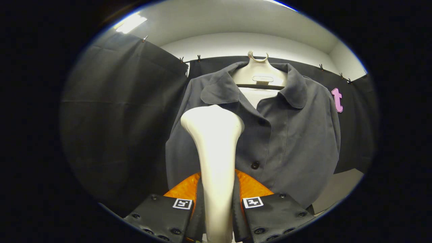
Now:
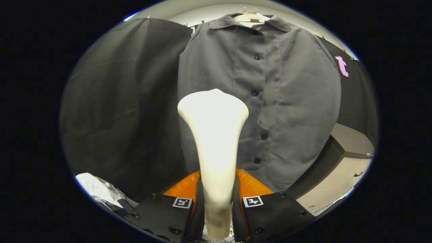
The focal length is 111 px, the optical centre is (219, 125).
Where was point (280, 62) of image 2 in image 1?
[274, 173]
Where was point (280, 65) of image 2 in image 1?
[273, 176]
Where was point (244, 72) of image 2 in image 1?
hidden
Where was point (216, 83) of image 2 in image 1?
hidden
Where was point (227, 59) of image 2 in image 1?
hidden
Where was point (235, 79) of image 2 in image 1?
hidden
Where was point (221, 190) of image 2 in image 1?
moved
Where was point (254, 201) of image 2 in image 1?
on the gripper
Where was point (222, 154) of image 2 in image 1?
moved
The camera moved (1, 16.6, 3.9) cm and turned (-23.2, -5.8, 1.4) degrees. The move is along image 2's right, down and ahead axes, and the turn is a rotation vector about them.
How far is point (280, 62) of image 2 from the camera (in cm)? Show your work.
Match in image 1: (274, 173)
Lens distortion: too large to triangulate
Depth by eye ≈ 15.1 cm
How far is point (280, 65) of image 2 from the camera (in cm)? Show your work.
Match in image 1: (273, 176)
Lens distortion: too large to triangulate
Depth by eye ≈ 15.4 cm
